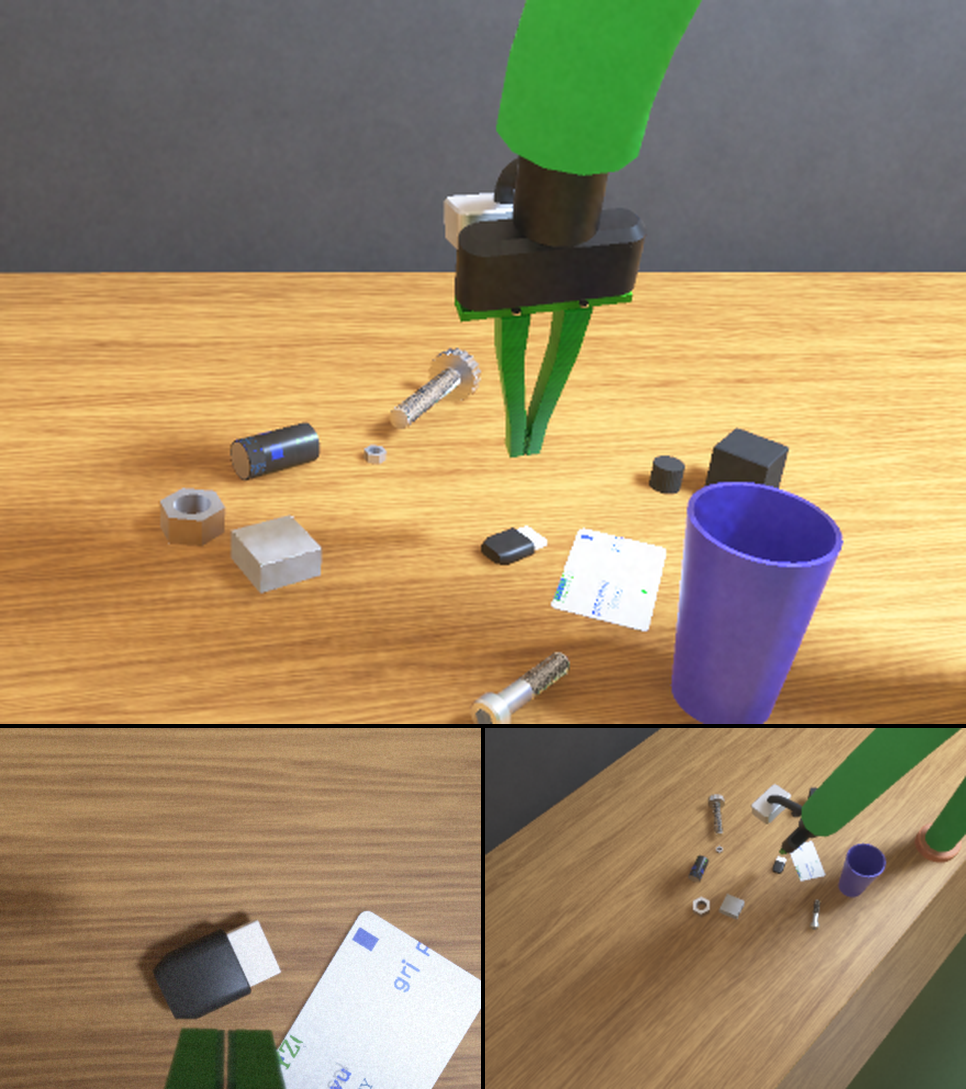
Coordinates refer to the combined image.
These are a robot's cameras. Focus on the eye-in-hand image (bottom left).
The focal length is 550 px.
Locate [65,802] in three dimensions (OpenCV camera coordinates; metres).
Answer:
(-0.054, -0.033, 0.170)

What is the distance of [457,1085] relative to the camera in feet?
0.639

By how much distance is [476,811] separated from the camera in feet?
0.621

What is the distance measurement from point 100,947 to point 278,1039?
0.216 feet

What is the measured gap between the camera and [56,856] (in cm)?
17.1

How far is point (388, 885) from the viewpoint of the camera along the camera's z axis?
18.7cm

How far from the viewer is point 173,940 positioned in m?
0.178

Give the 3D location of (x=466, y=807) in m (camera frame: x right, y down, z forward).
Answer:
(0.075, -0.034, 0.189)

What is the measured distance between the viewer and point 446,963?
0.625 feet

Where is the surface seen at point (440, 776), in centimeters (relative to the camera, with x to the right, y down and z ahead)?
(6.6, -4.3, 18.7)

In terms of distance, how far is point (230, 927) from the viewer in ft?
0.590

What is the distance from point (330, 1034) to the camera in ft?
0.611

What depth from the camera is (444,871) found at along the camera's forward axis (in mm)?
189
